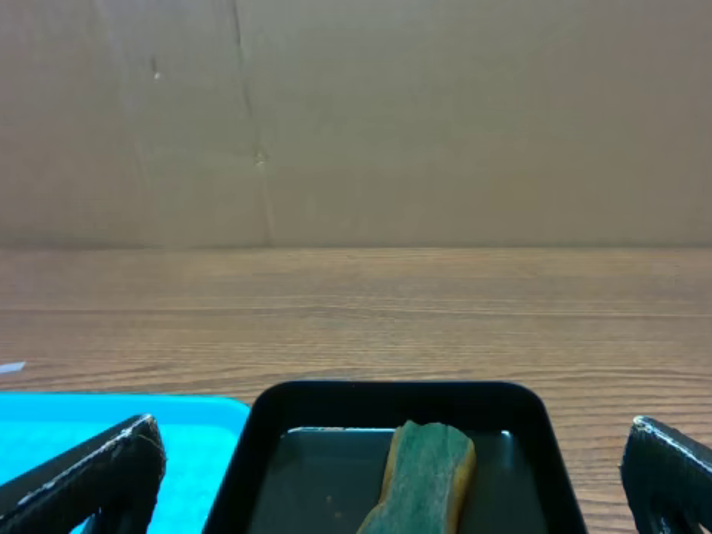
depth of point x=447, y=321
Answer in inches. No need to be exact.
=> roughly 18in
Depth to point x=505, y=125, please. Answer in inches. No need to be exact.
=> roughly 22in
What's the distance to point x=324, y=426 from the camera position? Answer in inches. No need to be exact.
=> roughly 13in
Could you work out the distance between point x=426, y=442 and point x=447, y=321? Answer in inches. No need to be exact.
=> roughly 8in
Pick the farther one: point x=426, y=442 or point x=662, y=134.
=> point x=662, y=134
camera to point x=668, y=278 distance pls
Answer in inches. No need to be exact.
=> roughly 21in
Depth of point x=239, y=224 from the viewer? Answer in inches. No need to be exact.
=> roughly 26in
